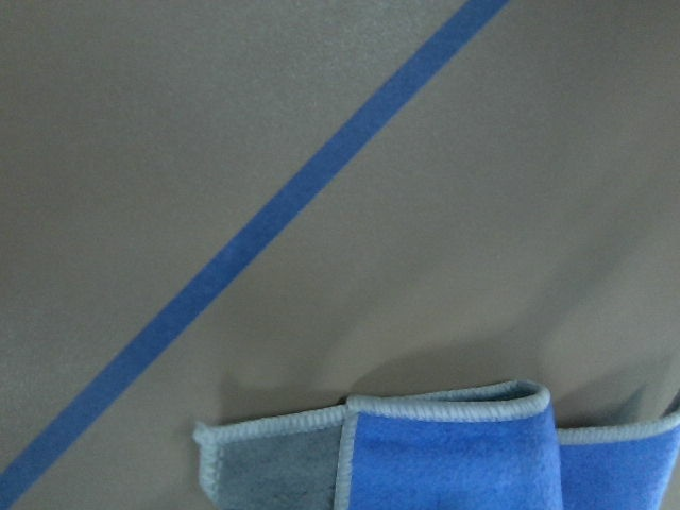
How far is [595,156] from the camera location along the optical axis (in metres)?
0.192

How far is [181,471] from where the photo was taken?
0.582 feet

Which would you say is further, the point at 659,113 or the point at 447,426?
the point at 659,113

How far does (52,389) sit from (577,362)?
20.2cm

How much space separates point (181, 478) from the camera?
178 millimetres

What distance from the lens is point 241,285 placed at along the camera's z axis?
16.9cm

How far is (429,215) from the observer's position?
0.591 ft

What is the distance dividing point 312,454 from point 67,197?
117 millimetres

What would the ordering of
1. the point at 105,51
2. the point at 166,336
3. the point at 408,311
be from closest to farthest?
the point at 105,51
the point at 166,336
the point at 408,311

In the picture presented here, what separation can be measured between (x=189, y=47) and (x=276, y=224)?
6.1 centimetres

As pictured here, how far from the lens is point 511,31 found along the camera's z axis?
173 millimetres

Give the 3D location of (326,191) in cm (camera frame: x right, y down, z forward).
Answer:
(-0.5, -2.1, 16.9)

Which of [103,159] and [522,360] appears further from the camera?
[522,360]

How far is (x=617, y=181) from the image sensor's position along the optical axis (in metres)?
0.197

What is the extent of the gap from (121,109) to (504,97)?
12.9 centimetres

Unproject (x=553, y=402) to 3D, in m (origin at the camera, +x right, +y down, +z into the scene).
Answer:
(0.091, 0.064, 0.212)

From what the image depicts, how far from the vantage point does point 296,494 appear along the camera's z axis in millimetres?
173

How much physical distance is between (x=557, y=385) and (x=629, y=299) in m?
0.048

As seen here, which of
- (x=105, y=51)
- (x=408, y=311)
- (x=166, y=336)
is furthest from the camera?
(x=408, y=311)

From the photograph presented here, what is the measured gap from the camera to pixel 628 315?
0.695 feet

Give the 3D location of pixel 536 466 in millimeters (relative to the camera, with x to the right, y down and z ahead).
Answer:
(67, 74, 170)

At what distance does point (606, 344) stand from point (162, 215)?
0.616ft

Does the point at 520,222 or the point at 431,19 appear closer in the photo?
the point at 431,19
